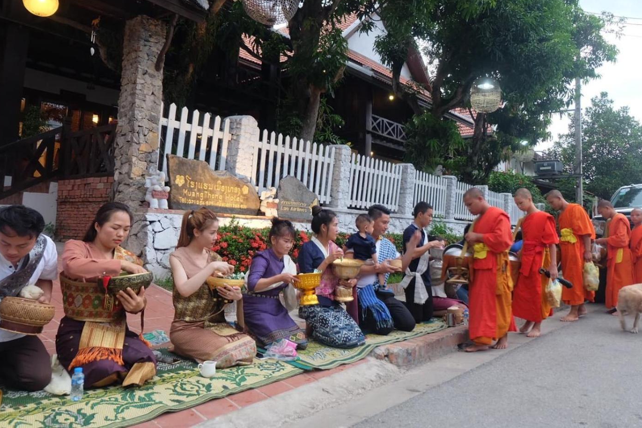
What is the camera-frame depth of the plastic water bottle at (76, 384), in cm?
293.6
